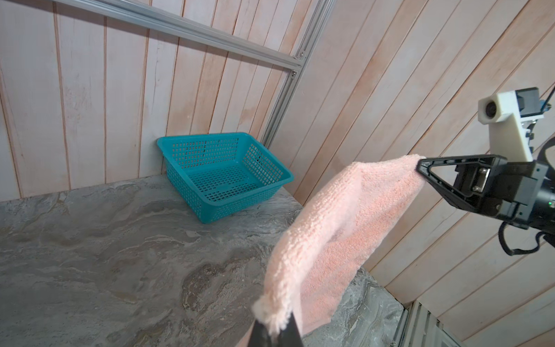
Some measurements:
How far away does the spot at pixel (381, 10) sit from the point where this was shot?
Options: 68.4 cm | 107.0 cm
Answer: 68.4 cm
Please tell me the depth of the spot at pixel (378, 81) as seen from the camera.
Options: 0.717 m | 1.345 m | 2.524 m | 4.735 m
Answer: 0.717 m
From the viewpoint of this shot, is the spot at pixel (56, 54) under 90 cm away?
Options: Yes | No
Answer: Yes
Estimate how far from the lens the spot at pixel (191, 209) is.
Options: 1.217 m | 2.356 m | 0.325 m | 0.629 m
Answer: 0.629 m
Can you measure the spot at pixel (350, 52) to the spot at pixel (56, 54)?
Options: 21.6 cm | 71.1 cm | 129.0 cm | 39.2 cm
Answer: 71.1 cm
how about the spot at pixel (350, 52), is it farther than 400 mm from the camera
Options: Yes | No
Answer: Yes
